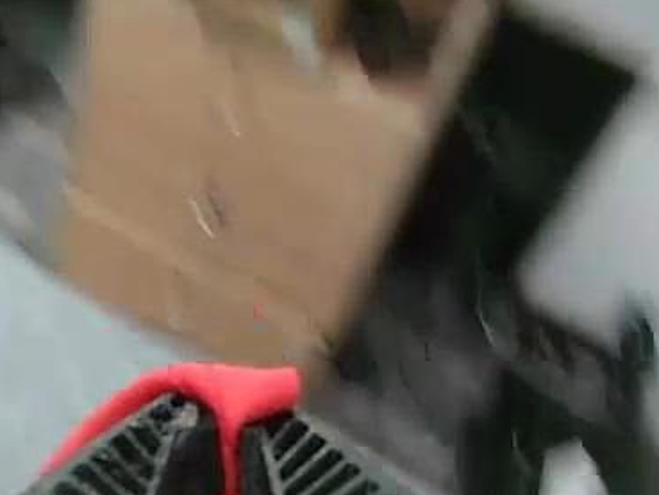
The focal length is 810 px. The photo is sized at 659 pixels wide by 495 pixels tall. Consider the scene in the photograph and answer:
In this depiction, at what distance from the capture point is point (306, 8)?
965 mm

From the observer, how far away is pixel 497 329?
1497 millimetres

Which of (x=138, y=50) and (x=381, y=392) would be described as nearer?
(x=138, y=50)

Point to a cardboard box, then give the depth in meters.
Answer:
(266, 151), 1.084 meters

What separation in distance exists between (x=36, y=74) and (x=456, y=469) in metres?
1.239

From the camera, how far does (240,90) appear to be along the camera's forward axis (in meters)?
1.045

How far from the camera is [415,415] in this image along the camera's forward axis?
1409 mm

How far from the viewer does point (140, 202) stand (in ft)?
4.027

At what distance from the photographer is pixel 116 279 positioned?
1341mm

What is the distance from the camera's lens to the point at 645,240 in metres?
1.359

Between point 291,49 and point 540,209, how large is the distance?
522 millimetres

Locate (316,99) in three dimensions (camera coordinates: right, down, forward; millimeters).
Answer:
(-16, -184, 1012)

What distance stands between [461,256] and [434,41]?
1.618ft

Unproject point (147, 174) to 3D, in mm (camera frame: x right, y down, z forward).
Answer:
(-270, -109, 1187)

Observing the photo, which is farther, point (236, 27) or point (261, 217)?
point (261, 217)

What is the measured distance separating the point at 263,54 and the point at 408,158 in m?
0.220

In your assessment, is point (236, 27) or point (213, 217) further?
point (213, 217)

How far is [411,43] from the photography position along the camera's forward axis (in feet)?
3.414
